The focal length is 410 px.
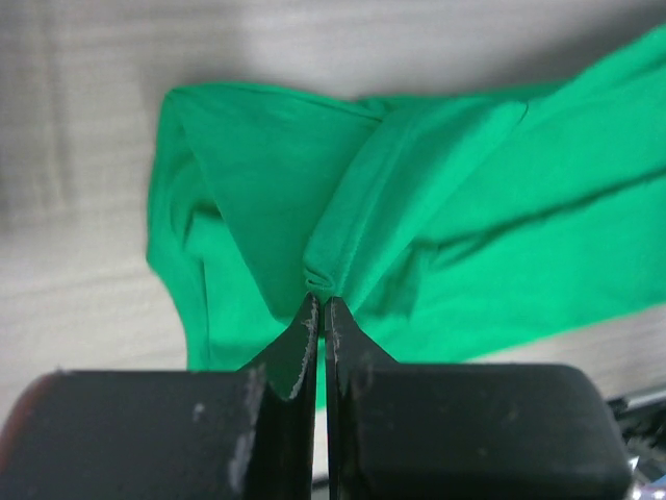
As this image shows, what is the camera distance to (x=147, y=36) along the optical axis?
9.18 inches

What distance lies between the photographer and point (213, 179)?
0.249 meters

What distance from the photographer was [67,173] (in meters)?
0.248

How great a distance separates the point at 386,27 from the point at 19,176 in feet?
0.802

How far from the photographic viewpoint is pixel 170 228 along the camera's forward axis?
0.268 m

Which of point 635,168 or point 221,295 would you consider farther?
point 635,168

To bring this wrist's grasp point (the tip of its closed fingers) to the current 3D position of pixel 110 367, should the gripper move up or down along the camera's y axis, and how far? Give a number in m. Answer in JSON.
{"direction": "down", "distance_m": 0.066}

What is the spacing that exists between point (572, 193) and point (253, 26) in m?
0.271

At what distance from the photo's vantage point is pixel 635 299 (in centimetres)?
39.0

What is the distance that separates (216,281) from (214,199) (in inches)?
2.57

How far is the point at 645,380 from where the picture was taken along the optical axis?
0.442 m

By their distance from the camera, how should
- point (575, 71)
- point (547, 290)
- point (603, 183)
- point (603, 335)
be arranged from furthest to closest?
point (603, 335)
point (547, 290)
point (603, 183)
point (575, 71)

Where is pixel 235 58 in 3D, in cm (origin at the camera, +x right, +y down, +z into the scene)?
(-6.0, -11.8, 24.7)

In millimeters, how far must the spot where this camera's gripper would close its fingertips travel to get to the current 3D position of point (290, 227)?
110

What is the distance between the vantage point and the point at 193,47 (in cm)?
24.0

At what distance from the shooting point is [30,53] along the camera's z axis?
0.224 metres

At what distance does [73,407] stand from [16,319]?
309mm

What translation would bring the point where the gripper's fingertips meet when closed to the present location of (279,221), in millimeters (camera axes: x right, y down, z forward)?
(-30, -37, 103)

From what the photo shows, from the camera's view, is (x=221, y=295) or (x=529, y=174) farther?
(x=529, y=174)

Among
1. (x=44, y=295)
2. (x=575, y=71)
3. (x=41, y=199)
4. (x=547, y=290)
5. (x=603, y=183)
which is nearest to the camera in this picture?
(x=41, y=199)

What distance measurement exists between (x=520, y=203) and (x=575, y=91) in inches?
3.42

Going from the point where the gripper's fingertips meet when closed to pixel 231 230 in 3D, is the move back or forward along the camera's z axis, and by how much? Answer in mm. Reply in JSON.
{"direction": "forward", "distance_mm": 98}

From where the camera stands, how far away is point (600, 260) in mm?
365

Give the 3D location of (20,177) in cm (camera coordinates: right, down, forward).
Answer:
(-18.9, -4.5, 24.3)

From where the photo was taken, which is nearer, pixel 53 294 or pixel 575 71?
pixel 53 294

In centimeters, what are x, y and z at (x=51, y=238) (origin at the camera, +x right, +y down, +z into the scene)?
(-18.1, -0.9, 25.9)

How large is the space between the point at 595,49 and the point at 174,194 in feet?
1.041
